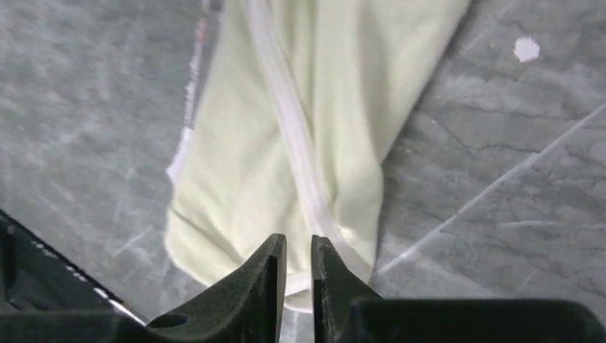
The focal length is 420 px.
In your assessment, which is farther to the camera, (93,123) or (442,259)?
(93,123)

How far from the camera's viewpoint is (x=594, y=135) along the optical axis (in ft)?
0.399

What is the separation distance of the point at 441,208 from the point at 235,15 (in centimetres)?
10.8

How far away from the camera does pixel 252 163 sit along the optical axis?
18.1cm

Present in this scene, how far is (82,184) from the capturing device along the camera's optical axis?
253 mm

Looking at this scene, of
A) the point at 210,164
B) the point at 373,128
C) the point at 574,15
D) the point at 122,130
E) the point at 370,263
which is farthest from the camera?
the point at 122,130

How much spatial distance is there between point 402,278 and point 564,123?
0.082 meters

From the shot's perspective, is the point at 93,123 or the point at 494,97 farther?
the point at 93,123

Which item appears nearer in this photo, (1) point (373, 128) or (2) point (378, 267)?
(1) point (373, 128)

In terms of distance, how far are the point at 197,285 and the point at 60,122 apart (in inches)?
4.82

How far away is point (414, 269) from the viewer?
164 millimetres

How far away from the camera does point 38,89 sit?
0.798 feet

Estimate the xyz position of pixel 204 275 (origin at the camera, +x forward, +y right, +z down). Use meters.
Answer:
(0.212, -0.050, 0.053)

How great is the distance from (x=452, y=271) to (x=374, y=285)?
34 mm

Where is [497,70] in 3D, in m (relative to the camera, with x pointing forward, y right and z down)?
(0.129, 0.061, -0.031)

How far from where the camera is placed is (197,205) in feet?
0.655

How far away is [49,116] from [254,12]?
159 mm

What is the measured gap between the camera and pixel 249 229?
0.191 m

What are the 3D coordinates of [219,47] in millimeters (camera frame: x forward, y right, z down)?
(175, -34, -51)

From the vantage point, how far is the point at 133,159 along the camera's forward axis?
8.78 inches

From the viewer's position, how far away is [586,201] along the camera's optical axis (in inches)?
5.02

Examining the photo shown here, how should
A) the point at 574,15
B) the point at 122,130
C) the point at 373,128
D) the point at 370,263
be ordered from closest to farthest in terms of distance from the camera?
the point at 574,15, the point at 373,128, the point at 370,263, the point at 122,130

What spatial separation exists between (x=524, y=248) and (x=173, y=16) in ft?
0.546
